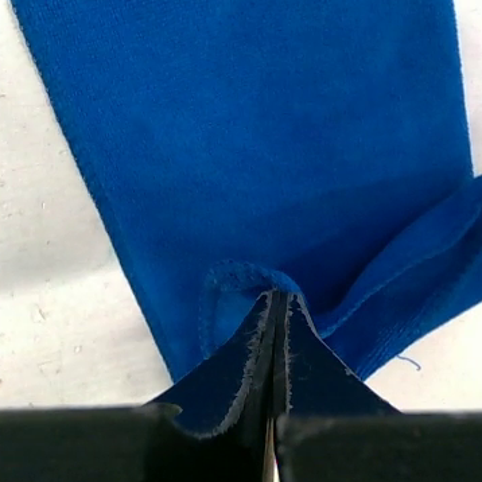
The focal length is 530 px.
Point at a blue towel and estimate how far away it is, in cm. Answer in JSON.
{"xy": [244, 46], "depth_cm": 17.5}
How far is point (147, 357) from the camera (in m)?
0.204
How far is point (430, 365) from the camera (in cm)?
27.4
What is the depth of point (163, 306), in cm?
19.5
